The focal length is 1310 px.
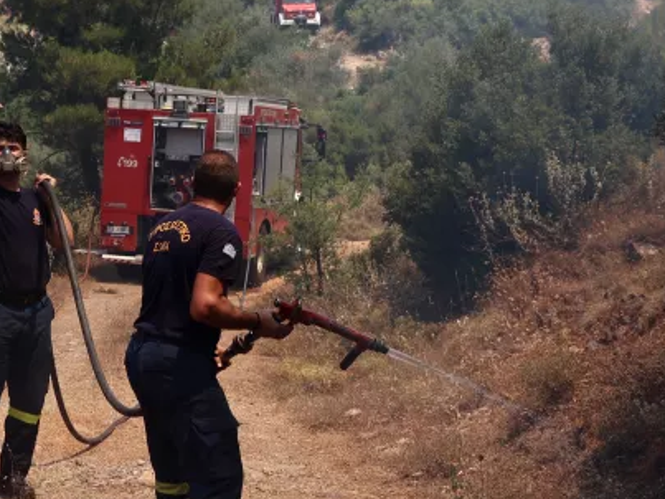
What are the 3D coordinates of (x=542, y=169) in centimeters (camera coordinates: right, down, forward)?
(269, -103, 1687)

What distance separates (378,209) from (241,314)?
71.7 feet

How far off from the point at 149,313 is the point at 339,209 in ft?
44.3

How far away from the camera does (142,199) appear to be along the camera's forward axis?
20.1 metres

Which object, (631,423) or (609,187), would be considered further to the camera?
(609,187)

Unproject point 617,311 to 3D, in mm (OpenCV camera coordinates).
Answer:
(2487, 539, 11487)

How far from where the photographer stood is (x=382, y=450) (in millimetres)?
9857

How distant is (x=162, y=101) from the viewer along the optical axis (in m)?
20.1

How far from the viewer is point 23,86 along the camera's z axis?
25.9 metres

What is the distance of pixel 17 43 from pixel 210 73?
12.6 feet

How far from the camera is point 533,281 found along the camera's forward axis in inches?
536

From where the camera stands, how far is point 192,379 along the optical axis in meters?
5.32

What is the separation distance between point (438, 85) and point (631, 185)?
451cm

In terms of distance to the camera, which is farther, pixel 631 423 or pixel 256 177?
pixel 256 177

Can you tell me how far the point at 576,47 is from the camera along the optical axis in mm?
18646

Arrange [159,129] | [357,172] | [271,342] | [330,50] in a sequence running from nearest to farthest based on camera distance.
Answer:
[271,342] → [159,129] → [357,172] → [330,50]

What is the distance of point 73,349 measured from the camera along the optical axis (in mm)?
15168

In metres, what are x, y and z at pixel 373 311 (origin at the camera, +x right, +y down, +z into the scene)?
(0.51, 0.77, 16.27)

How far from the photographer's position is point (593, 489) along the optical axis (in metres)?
7.81

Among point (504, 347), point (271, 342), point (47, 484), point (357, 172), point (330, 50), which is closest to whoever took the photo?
point (47, 484)

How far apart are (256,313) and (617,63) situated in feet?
46.0

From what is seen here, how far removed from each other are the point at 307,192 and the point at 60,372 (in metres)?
7.15

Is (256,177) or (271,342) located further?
(256,177)
